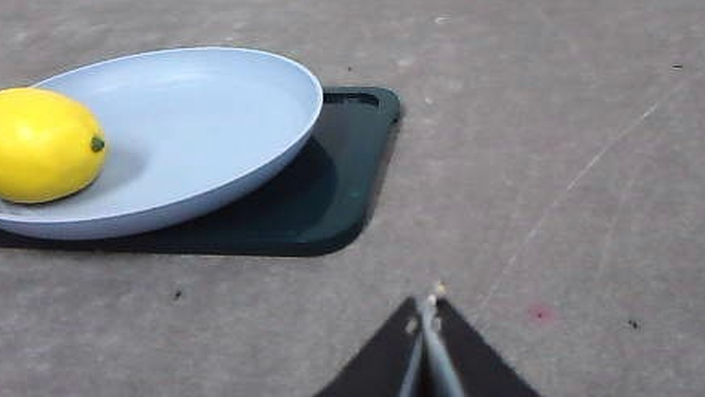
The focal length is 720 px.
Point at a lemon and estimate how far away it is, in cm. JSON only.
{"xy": [26, 142], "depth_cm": 34.4}
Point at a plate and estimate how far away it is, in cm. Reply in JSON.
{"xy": [204, 121], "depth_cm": 43.7}
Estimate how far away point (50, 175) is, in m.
0.350
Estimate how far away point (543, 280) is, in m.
0.318
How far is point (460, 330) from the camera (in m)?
0.114
